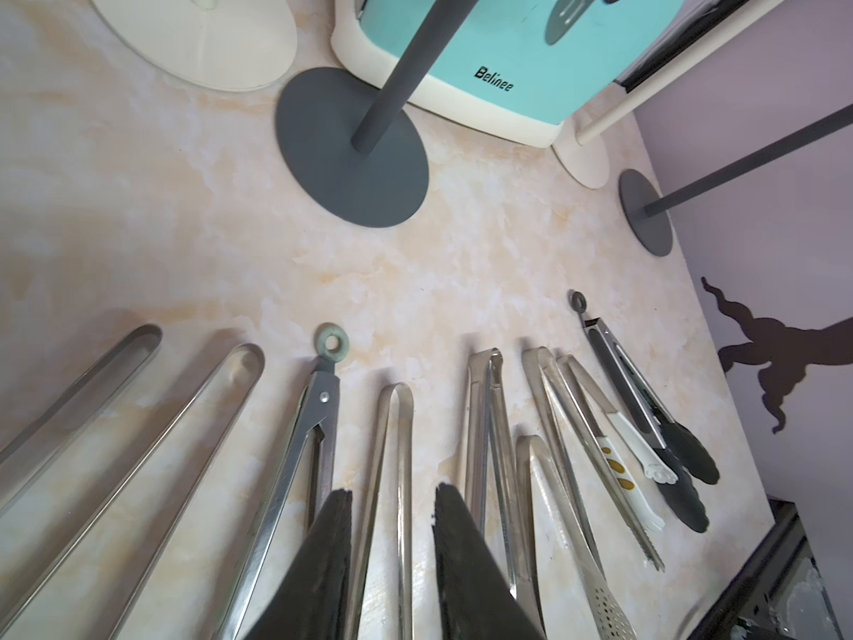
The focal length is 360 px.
- the bare steel tong at (405, 448) forward offset from fingertips along the gripper's axis: 119 millimeters.
- lateral gap from the jaws to the bare steel tong at (405, 448): Right 12 millimeters.
